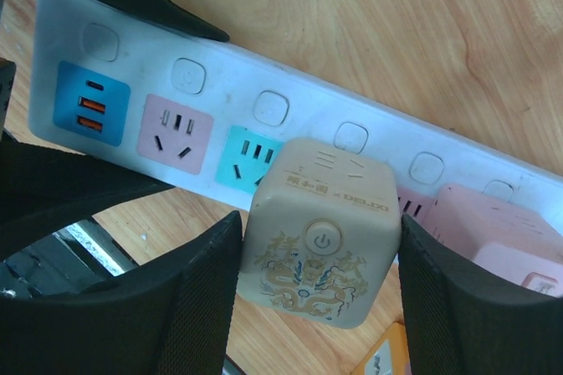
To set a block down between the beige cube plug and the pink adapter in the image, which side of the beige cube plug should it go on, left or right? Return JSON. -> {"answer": "right"}
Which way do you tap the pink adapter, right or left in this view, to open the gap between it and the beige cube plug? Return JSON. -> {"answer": "right"}
